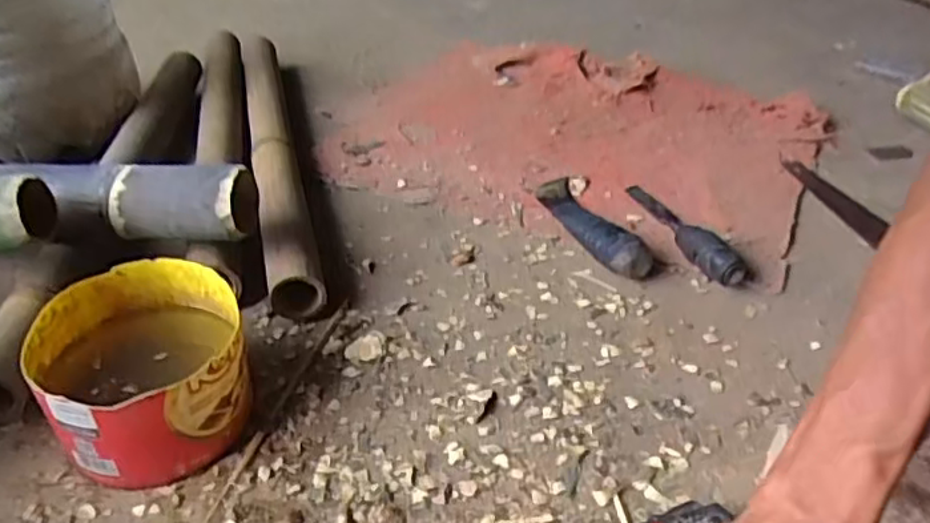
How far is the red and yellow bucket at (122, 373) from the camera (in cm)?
59.5
